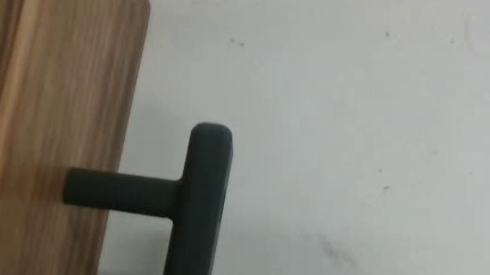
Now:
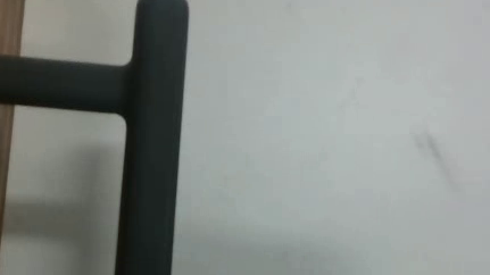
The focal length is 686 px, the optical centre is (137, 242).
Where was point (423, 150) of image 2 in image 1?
out of view
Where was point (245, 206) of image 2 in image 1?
out of view
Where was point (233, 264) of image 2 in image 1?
out of view
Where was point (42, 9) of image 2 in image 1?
out of view
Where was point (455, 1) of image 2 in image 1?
out of view
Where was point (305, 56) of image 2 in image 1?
out of view
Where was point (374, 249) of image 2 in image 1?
out of view
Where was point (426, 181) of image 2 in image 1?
out of view
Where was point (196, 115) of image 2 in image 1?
out of view
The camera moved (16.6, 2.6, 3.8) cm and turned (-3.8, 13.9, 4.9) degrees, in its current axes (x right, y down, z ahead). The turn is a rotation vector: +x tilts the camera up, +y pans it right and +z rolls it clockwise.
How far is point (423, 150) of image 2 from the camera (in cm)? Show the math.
In image 1: out of view, so can't triangulate
Estimated depth ~ 26.7 cm
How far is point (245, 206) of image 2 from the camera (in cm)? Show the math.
In image 1: out of view, so can't triangulate
Estimated depth ~ 26.2 cm
